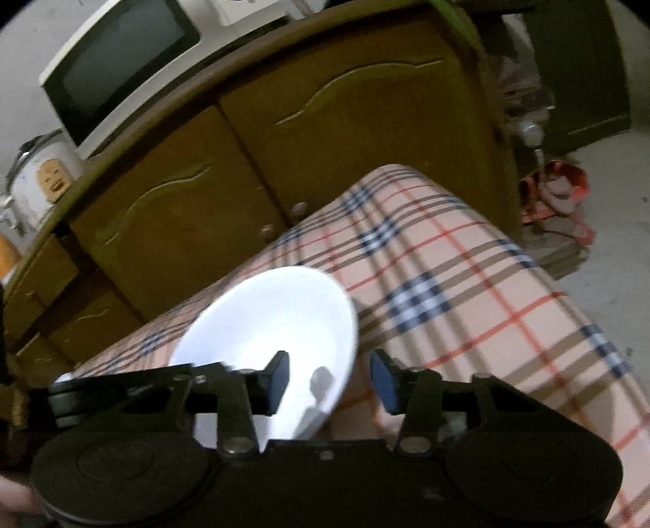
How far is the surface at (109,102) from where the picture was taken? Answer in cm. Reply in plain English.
It's 36.1 centimetres away.
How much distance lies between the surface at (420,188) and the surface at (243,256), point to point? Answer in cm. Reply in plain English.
30.5 centimetres or so.
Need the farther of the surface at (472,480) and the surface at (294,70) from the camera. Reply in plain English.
The surface at (294,70) sits farther back.
